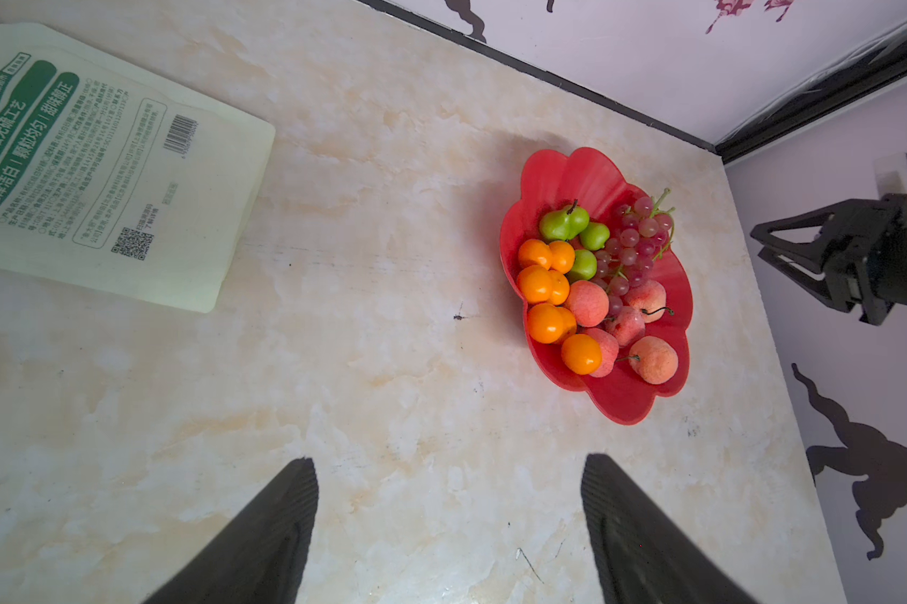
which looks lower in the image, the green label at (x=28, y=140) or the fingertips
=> The fingertips
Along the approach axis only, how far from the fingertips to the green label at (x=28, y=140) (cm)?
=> 15.0 centimeters
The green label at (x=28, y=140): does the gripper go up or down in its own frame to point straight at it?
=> Up
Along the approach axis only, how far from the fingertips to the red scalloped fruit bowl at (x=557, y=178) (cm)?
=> 31.6 centimeters
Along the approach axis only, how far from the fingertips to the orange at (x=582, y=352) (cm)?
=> 18.4 centimeters
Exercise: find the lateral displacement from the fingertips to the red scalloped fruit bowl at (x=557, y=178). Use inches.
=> Right: 4.8 inches
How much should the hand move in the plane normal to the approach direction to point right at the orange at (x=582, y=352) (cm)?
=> Right: 12.0 centimeters, down: 10.6 centimeters
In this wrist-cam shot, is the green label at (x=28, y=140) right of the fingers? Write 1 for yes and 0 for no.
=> 0
